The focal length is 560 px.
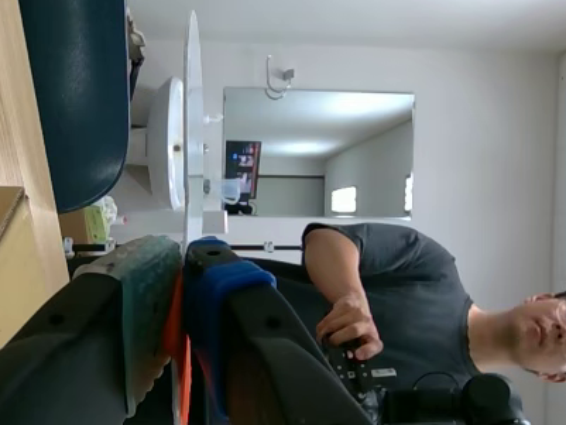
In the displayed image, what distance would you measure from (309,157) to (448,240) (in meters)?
0.78

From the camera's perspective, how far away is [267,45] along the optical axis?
2.60 metres

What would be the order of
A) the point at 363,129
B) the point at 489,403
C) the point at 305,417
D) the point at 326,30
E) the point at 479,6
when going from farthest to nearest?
the point at 363,129, the point at 326,30, the point at 479,6, the point at 489,403, the point at 305,417

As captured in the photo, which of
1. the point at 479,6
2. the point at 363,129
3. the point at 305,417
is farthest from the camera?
the point at 363,129

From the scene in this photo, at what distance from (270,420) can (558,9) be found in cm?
254.5

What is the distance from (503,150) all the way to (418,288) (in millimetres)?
1764

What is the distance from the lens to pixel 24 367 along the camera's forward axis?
0.228 feet

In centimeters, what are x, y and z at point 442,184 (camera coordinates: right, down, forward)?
(73.6, -12.7, 265.4)

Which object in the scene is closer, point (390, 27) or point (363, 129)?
point (390, 27)

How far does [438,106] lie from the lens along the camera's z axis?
2661mm

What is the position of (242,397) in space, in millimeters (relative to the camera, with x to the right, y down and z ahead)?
(-7, 31, 91)

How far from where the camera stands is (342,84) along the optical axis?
2628 mm

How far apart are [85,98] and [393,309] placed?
2.503ft

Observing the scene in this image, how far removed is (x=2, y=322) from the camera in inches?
7.04

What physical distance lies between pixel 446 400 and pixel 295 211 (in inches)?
74.50

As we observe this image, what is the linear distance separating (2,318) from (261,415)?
13.6 cm

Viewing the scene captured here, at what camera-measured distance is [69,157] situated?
0.57 m

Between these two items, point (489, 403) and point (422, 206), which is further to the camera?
point (422, 206)

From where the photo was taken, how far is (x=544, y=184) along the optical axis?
105.58 inches

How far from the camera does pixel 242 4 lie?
2.23 metres

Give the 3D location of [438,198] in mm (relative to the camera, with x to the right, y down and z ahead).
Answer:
(717, -62, 2651)

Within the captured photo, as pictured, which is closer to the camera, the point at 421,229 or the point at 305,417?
the point at 305,417

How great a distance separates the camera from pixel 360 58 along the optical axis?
103.70 inches
